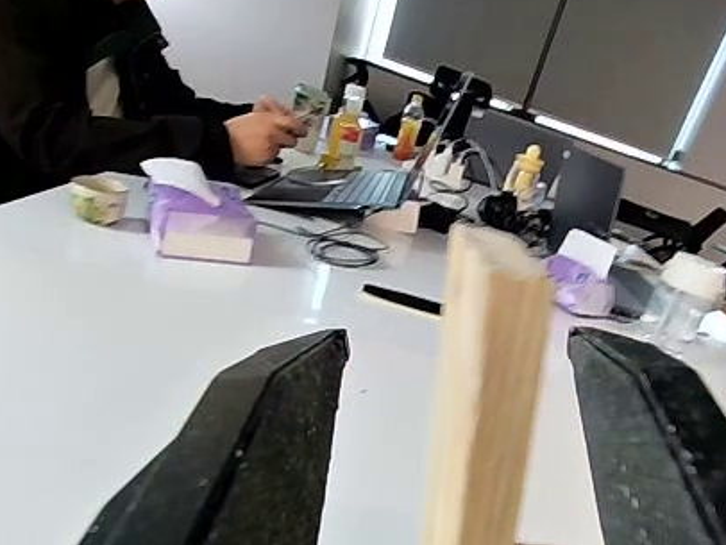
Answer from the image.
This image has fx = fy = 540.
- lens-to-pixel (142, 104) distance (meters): 1.123
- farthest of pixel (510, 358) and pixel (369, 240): pixel (369, 240)
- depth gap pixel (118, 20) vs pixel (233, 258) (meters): 0.352
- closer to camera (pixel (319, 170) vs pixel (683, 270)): pixel (683, 270)
